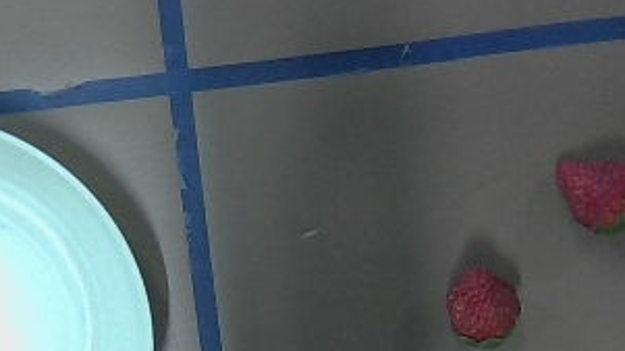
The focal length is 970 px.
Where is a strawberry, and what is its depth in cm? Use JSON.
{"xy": [607, 194], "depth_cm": 41.3}
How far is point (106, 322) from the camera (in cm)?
43.5
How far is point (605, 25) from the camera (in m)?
0.42
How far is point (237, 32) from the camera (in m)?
0.42
